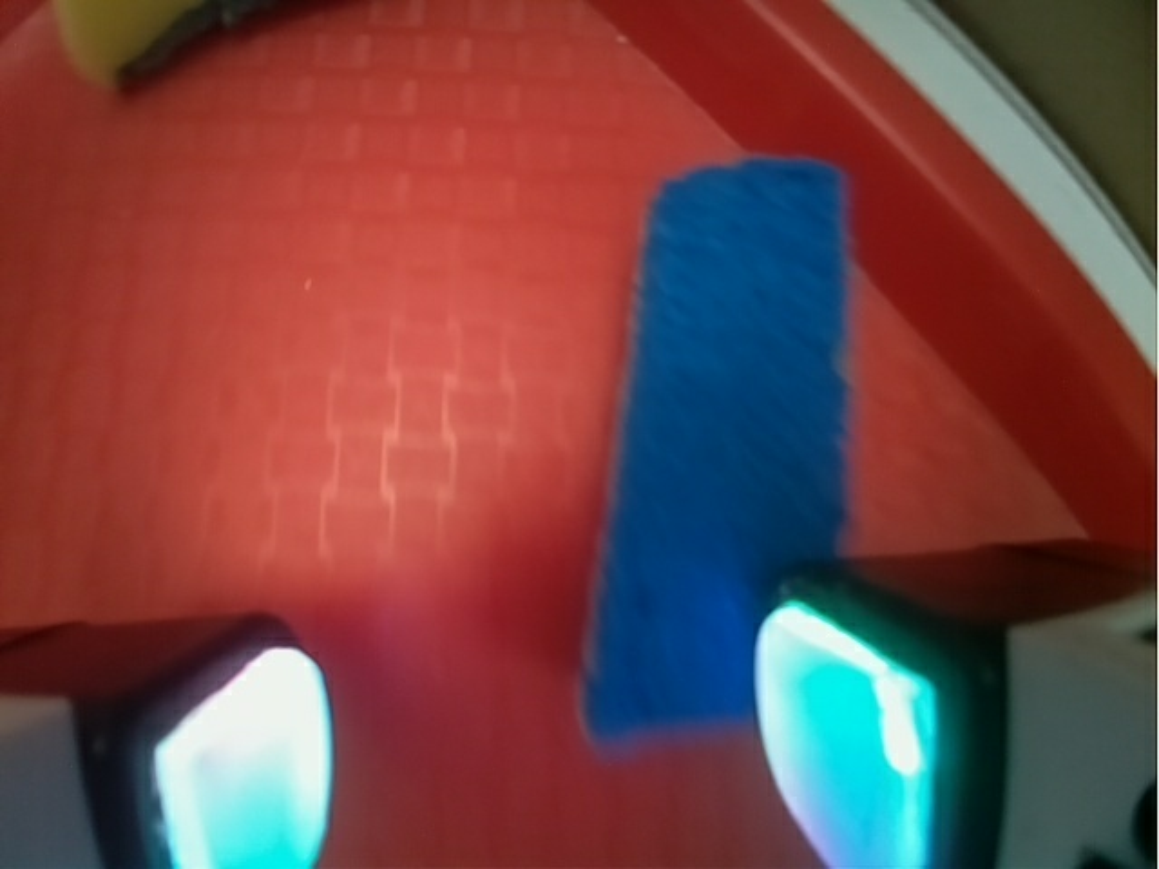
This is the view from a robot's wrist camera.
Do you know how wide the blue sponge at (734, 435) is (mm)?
39 millimeters
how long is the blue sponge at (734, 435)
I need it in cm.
10.2 centimeters
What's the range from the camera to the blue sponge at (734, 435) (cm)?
10.3 centimeters
